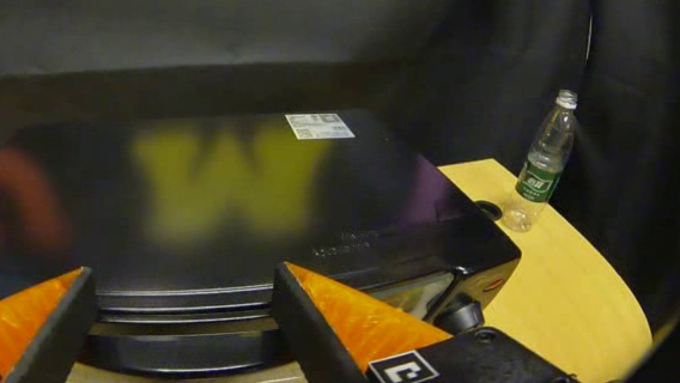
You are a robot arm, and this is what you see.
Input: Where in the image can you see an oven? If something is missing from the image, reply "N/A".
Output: (208, 220)
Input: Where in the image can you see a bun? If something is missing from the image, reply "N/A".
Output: N/A
